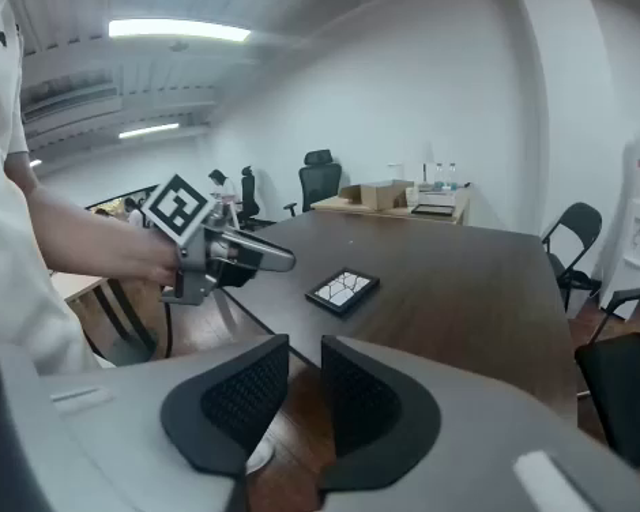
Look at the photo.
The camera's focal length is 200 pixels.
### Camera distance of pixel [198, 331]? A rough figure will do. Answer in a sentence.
The z-distance from the camera to pixel [198, 331] is 1.3m.

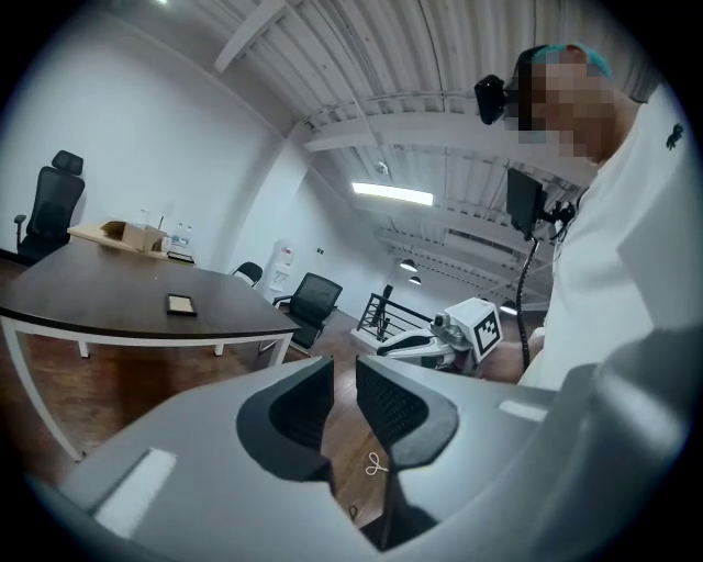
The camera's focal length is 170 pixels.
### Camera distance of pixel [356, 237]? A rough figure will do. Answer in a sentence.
The z-distance from the camera to pixel [356, 237] is 4.0m.

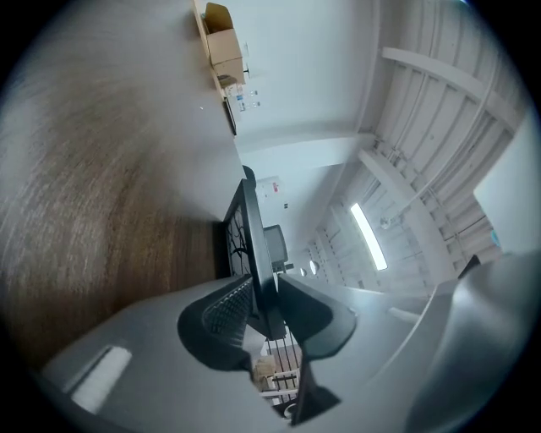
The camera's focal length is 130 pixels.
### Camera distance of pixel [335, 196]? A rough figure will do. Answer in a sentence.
The z-distance from the camera to pixel [335, 196] is 2.8m.

